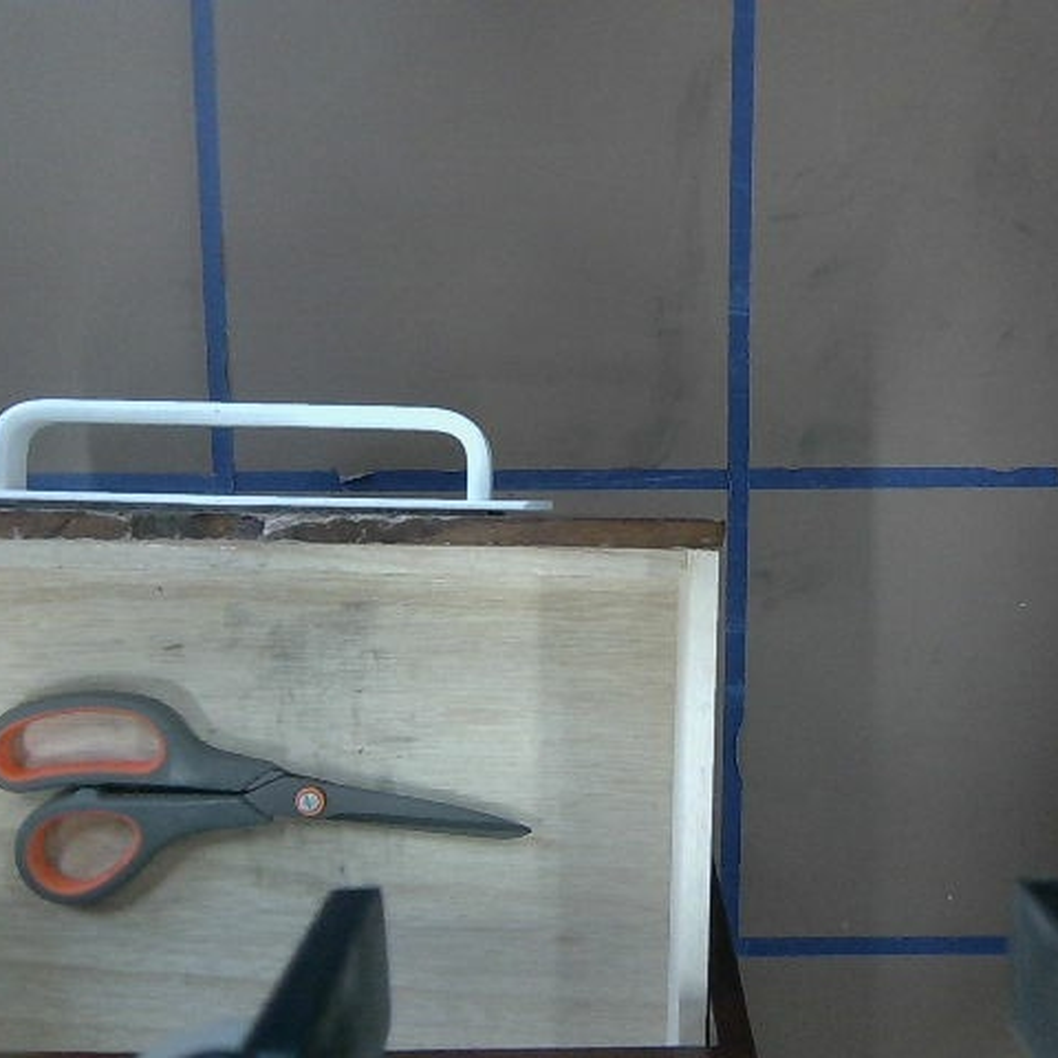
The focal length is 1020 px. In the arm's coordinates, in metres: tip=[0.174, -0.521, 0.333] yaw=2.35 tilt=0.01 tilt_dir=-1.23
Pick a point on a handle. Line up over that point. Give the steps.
Handle: at (106, 737)
Going straight down, the gripper lands at: (654, 635)
Error right in the picture ≈ -0.200 m
Error up in the picture ≈ -0.033 m
Picture right, in the arm's axes = (cos(yaw), sin(yaw)) = (cos(2.35), sin(2.35)) = (-0.703, 0.711)
Picture up, in the arm's axes = (-sin(yaw), cos(yaw)) = (-0.711, -0.703)
Move = error right · picture right + error up · picture up = -0.200 · (-0.703, 0.711) + (-0.033) · (-0.711, -0.703) = (0.164, -0.119) m
Target = tip + move = (0.174, -0.521) + (0.164, -0.119) = (0.338, -0.640) m
Length of the move = √(0.164² + (-0.119)²) = 0.203 m
Already lined up (within 0.02 m)? 0.203 ≥ 0.02, so no
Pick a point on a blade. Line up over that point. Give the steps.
Blade: at (296, 794)
Going straight down, the gripper lands at: (654, 635)
Error right in the picture ≈ -0.130 m
Error up in the picture ≈ -0.055 m
Picture right, in the arm's axes = (cos(yaw), sin(yaw)) = (cos(2.35), sin(2.35)) = (-0.703, 0.711)
Picture up, in the arm's axes = (-sin(yaw), cos(yaw)) = (-0.711, -0.703)
Move = error right · picture right + error up · picture up = -0.130 · (-0.703, 0.711) + (-0.055) · (-0.711, -0.703) = (0.130, -0.054) m
Target = tip + move = (0.174, -0.521) + (0.130, -0.054) = (0.304, -0.575) m
Length of the move = √(0.130² + (-0.054)²) = 0.141 m
Already lined up (within 0.02 m)? 0.141 ≥ 0.02, so no
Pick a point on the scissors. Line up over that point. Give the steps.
Scissors: at (139, 783)
Going straight down, the gripper lands at: (654, 635)
Error right in the picture ≈ -0.187 m
Error up in the picture ≈ -0.050 m
Picture right, in the arm's axes = (cos(yaw), sin(yaw)) = (cos(2.35), sin(2.35)) = (-0.703, 0.711)
Picture up, in the arm's axes = (-sin(yaw), cos(yaw)) = (-0.711, -0.703)
Move = error right · picture right + error up · picture up = -0.187 · (-0.703, 0.711) + (-0.050) · (-0.711, -0.703) = (0.167, -0.098) m
Target = tip + move = (0.174, -0.521) + (0.167, -0.098) = (0.341, -0.619) m
Length of the move = √(0.167² + (-0.098)²) = 0.194 m
Already lined up (within 0.02 m)? 0.194 ≥ 0.02, so no
